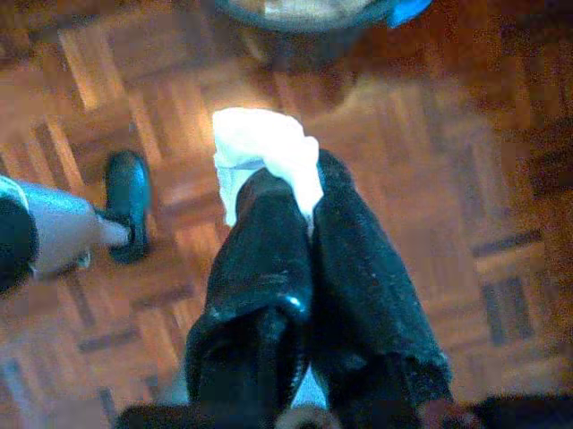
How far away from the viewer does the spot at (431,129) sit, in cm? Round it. 63 cm
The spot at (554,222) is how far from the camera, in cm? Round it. 64 cm
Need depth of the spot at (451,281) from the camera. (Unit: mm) 682 mm
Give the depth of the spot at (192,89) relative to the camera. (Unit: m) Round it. 0.62 m
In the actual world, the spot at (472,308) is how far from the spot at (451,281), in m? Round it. 0.07 m
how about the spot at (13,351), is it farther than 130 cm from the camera No
